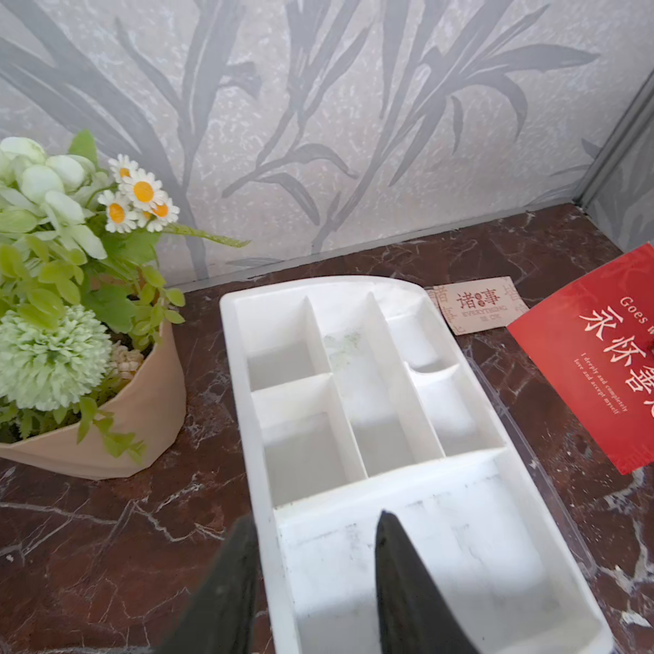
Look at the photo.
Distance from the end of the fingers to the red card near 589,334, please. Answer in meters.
The fingertips are 0.252m from the red card near 589,334.

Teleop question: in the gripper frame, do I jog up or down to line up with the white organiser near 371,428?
In the gripper's frame, the vertical direction toward the white organiser near 371,428 is down.

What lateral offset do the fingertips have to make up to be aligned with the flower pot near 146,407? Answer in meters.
0.157m to the left or so.

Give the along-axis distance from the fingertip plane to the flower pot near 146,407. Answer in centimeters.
20.8cm or so.

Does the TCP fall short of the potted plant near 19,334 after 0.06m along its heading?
yes

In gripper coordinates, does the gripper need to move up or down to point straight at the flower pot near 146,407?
To aim directly at the flower pot near 146,407, the end effector must shift, in its own frame, down.

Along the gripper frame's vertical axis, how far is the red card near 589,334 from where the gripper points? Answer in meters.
For the arm to point straight at the red card near 589,334, its up/down shift in the end effector's frame is 0.033m down.

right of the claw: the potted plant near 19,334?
no

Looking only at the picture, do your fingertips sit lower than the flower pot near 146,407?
Yes.

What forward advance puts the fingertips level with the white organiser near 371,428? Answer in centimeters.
Approx. 14.3cm.

